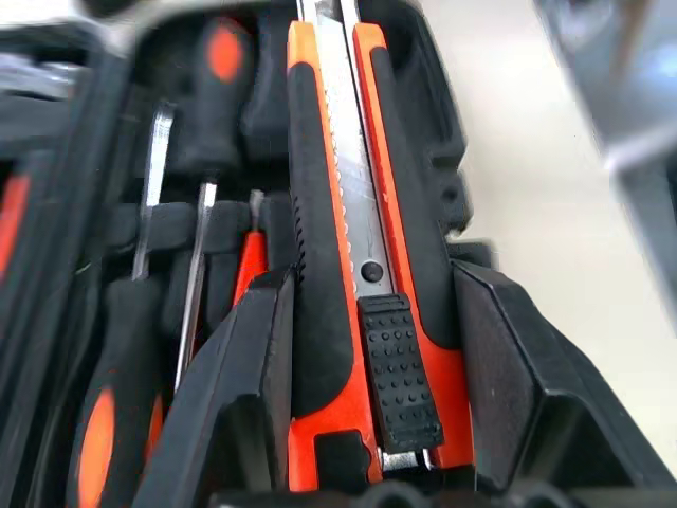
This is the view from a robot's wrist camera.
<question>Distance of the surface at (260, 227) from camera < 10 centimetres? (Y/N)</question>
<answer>N</answer>
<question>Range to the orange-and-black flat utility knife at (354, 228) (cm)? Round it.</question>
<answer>12 centimetres</answer>
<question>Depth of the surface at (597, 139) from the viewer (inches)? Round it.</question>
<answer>7 inches</answer>
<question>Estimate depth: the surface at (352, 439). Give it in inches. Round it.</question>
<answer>3 inches</answer>
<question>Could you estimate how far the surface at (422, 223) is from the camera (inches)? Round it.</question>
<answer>4 inches</answer>
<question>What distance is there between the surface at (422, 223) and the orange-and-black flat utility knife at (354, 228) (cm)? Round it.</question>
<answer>2 centimetres</answer>
